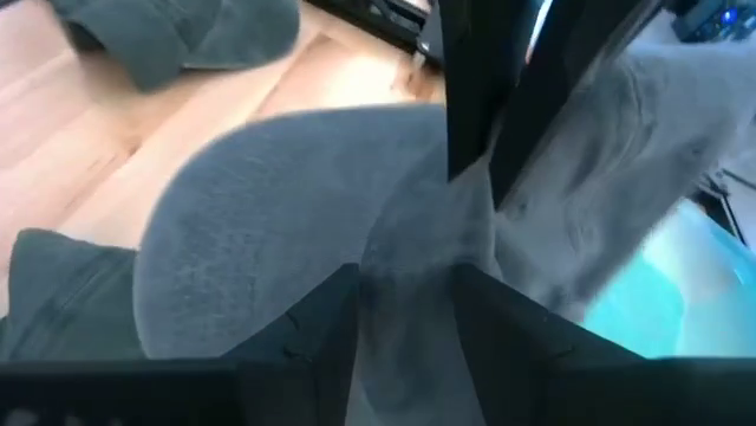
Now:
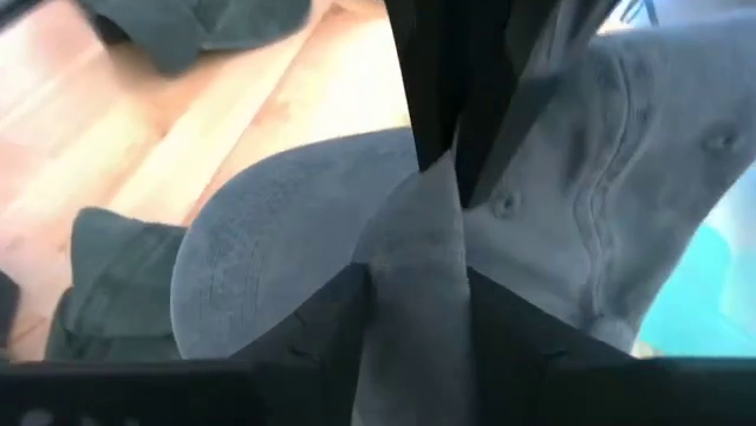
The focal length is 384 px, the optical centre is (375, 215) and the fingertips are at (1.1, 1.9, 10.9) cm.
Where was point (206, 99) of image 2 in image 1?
[182, 118]
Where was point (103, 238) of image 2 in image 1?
[50, 263]
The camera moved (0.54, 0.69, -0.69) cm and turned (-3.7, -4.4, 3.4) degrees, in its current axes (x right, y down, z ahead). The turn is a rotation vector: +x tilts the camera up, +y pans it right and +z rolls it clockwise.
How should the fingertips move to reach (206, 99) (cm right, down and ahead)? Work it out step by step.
In image 1: (182, 118)
Lens distortion: small
With the camera's turn undone = (182, 118) rotated by (3.7, 4.4, -3.4) degrees = (209, 106)
Parallax in y = 106 − 99 = 7 px, too small to triangulate
Depth by eye ≈ 29.6 cm
Right of the camera ≈ -13.2 cm
Down from the camera ≈ -8.9 cm
From the fingertips = (right, down, depth) − fingertips = (-13.2, -8.9, 29.6) − (1.1, 1.9, 10.9) = (-14.3, -10.8, 18.7) cm
Between the fingers? no
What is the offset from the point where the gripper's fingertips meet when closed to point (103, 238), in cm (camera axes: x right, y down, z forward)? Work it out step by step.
In image 1: (50, 263)
Lens distortion: small
With the camera's turn undone = (50, 263) rotated by (3.7, 4.4, -3.4) degrees = (102, 253)
Parallax in y = 253 − 238 = 15 px
Pixels from centre = 253 − 215 = 38 px
Depth = (focal length × move down − pixels from centre × move ahead) ÷ parallax = (384 × 0.69 − 38 × (-0.69)) ÷ 15 = (264.96 − (-26.22)) ÷ 15 = 291.18 ÷ 15 = 19.4 cm
Right of the camera ≈ -13.9 cm
Down from the camera ≈ 1.2 cm
From the fingertips = (right, down, depth) − fingertips = (-13.9, 1.2, 19.4) − (1.1, 1.9, 10.9) = (-15.0, -0.7, 8.5) cm
Between the fingers? no
